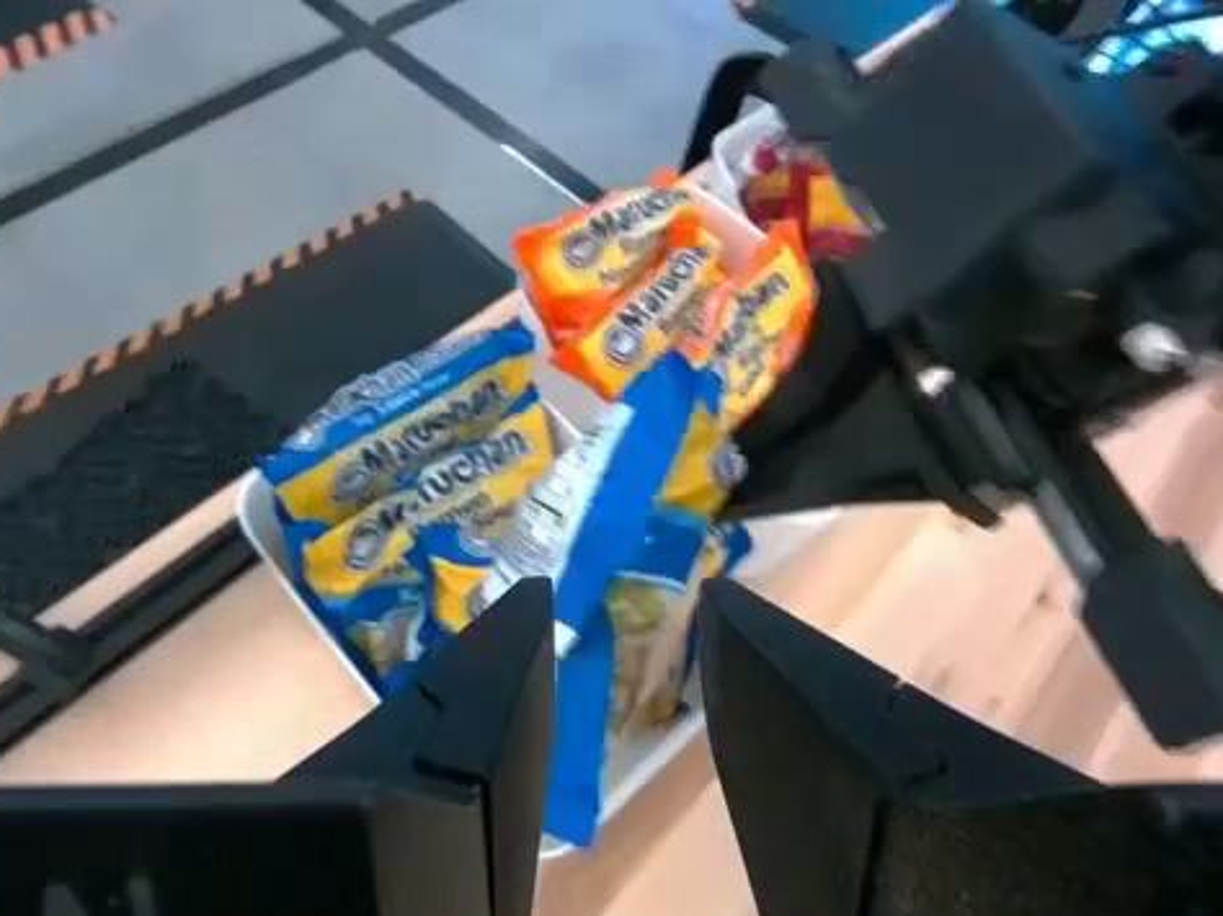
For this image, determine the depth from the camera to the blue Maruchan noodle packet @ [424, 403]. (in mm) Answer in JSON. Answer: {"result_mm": 359}
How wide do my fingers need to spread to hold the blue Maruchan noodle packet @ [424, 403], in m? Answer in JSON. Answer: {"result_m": 0.045}
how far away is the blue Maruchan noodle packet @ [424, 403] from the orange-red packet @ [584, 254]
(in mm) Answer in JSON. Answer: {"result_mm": 123}
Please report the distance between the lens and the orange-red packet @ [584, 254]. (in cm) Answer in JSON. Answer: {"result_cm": 42.0}
